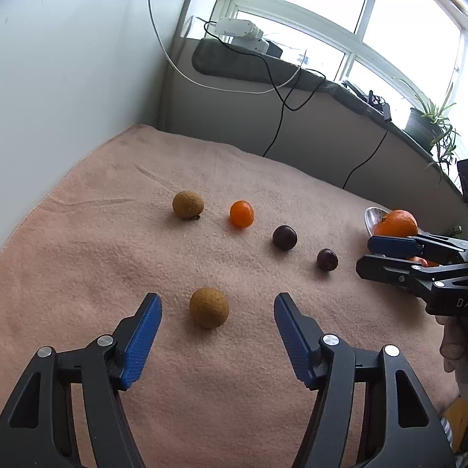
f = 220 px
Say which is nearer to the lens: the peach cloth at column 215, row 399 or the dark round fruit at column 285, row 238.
Should be the peach cloth.
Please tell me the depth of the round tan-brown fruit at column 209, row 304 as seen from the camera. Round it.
The camera is 0.13 m from the round tan-brown fruit at column 209, row 304.
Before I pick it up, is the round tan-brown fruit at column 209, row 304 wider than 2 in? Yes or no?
no
